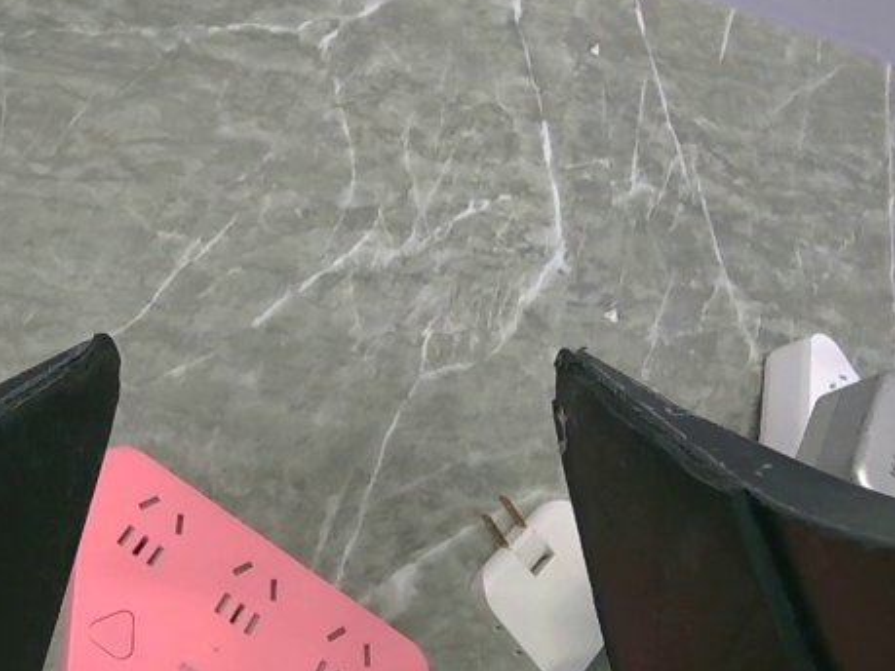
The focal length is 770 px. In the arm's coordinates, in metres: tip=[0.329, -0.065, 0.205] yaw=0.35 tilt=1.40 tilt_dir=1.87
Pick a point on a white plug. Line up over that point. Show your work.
White plug: pixel (533, 588)
Going straight down, the gripper lands at: (214, 520)
Gap right in the picture ≈ 0.137 m
Gap up in the picture ≈ -0.015 m
Picture right, in the arm's axes = (cos(yaw), sin(yaw)) = (cos(0.35), sin(0.35)) = (0.939, 0.343)
Picture up, in the arm's axes = (-sin(yaw), cos(yaw)) = (-0.343, 0.939)
Move = gap right · picture right + gap up · picture up = 0.137 · (0.939, 0.343) + (-0.015) · (-0.343, 0.939) = (0.134, 0.033) m
Target = tip + move = (0.329, -0.065) + (0.134, 0.033) = (0.463, -0.032) m
Length of the move = √(0.134² + 0.033²) = 0.138 m
Lined up already (within 0.02 m)? 0.138 ≥ 0.02, so no
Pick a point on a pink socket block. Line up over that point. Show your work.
Pink socket block: pixel (203, 632)
Going straight down, the gripper lands at: (214, 520)
Gap right in the picture ≈ -0.001 m
Gap up in the picture ≈ -0.039 m
Picture right, in the arm's axes = (cos(yaw), sin(yaw)) = (cos(0.35), sin(0.35)) = (0.939, 0.343)
Picture up, in the arm's axes = (-sin(yaw), cos(yaw)) = (-0.343, 0.939)
Move = gap right · picture right + gap up · picture up = -0.001 · (0.939, 0.343) + (-0.039) · (-0.343, 0.939) = (0.012, -0.037) m
Target = tip + move = (0.329, -0.065) + (0.012, -0.037) = (0.341, -0.102) m
Length of the move = √(0.012² + (-0.037)²) = 0.039 m
Lined up already (within 0.02 m)? 0.039 ≥ 0.02, so no
